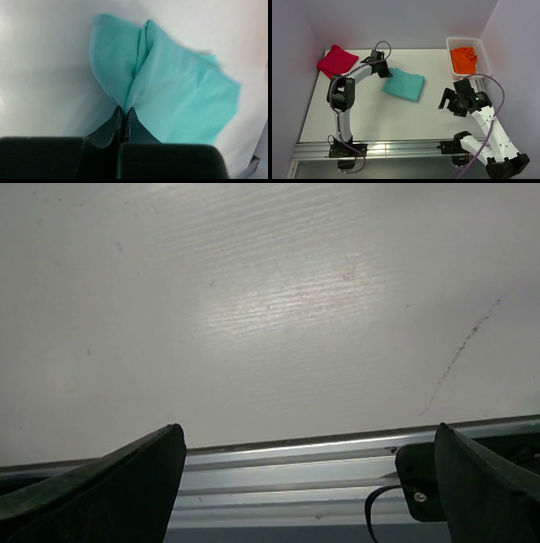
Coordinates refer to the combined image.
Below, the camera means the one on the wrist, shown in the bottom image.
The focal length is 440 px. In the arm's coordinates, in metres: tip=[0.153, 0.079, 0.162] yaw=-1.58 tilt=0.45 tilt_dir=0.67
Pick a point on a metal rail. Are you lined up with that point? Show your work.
Metal rail: at (292, 462)
Going straight down, the gripper lands at: (389, 293)
Offset right in the picture ≈ -0.071 m
Offset up in the picture ≈ -0.155 m
Picture right, in the arm's axes = (cos(yaw), sin(yaw)) = (cos(-1.58), sin(-1.58)) = (-0.009, -1.000)
Picture up, in the arm's axes = (-sin(yaw), cos(yaw)) = (1.000, -0.009)
Move = offset right · picture right + offset up · picture up = -0.071 · (-0.009, -1.000) + (-0.155) · (1.000, -0.009) = (-0.154, 0.072) m
New position = tip + move = (0.153, 0.079) + (-0.154, 0.072) = (-0.001, 0.151) m
Distance to move = √((-0.154)² + 0.072²) = 0.170 m
Lined up (within 0.02 m)? 0.170 ≥ 0.02, so no
